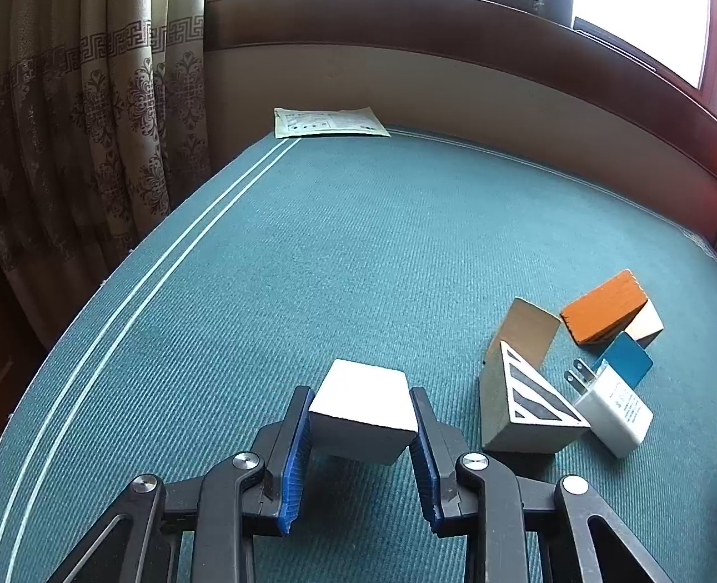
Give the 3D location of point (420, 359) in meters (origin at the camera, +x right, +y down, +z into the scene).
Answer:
(0.031, 0.034, 0.166)

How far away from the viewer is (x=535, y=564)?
0.085 m

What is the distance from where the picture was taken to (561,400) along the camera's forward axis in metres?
0.119

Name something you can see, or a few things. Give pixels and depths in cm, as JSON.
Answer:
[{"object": "paper sheet", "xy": [327, 122], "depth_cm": 41.7}, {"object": "green table cloth", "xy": [330, 242], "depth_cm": 23.2}, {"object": "white block", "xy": [363, 408], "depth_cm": 9.5}, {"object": "orange wedge", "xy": [605, 308], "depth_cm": 17.8}, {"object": "blue wedge", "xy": [630, 358], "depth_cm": 14.9}, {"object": "white charger plug", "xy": [610, 408], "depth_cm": 12.6}]

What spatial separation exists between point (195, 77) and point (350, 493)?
638 millimetres

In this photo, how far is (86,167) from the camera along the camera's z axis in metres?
0.470

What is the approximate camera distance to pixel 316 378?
0.154 metres

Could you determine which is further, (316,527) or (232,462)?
(316,527)

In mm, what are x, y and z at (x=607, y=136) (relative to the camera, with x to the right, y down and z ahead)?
(417, -265, 418)

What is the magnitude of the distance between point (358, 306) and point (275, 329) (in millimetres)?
48

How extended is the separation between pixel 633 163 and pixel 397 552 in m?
0.656

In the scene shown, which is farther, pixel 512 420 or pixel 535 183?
pixel 535 183

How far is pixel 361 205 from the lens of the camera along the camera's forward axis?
0.272 meters

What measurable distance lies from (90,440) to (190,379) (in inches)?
2.42

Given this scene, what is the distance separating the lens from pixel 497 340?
167 millimetres

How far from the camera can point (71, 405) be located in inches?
4.69

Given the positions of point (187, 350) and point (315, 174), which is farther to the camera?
point (315, 174)

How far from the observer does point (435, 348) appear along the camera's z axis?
173mm
